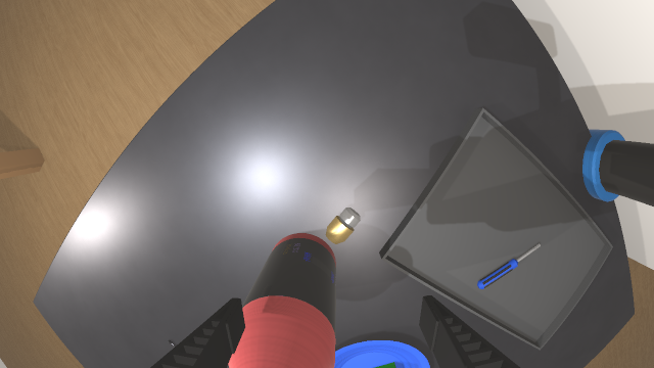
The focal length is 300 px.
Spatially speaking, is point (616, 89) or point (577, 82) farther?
point (577, 82)

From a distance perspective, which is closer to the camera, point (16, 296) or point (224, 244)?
point (224, 244)

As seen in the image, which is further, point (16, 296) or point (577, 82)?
point (16, 296)

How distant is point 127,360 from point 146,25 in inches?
50.69

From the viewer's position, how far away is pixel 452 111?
0.882ft

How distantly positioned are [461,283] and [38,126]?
2.009m

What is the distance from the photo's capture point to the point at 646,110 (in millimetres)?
229

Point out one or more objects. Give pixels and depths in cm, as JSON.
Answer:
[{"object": "tray", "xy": [498, 229], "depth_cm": 28.3}, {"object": "plug", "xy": [342, 226], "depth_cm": 26.8}, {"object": "screwdriver", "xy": [503, 270], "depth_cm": 27.9}, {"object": "bottle", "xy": [291, 309], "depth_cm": 16.0}]

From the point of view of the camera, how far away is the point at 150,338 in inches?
12.86

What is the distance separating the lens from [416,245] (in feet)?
0.946

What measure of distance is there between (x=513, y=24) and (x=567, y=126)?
13.2cm

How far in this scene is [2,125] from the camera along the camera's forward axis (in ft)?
3.671

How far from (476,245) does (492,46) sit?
211 millimetres

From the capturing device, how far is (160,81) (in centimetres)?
106.6

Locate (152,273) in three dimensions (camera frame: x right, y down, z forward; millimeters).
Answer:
(-210, 108, 308)

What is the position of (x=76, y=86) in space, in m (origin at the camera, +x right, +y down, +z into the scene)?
(-1.257, -0.489, 1.074)

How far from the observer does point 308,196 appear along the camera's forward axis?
28.7cm

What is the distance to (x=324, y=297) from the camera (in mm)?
193
